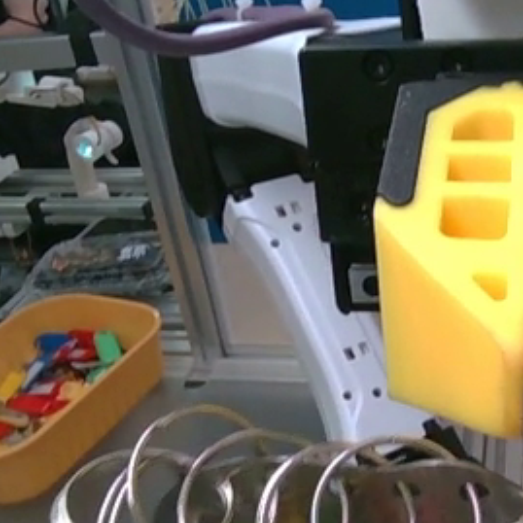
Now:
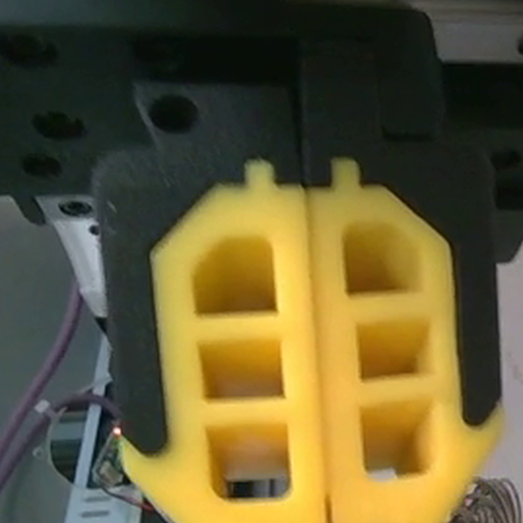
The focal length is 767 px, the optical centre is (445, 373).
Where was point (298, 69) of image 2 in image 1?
moved
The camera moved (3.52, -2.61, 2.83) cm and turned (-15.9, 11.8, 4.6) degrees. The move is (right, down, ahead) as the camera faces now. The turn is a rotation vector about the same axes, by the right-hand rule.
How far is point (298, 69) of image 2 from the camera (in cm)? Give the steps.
Same point in image 1: it moved, so can't triangulate
Depth ≈ 10.4 cm
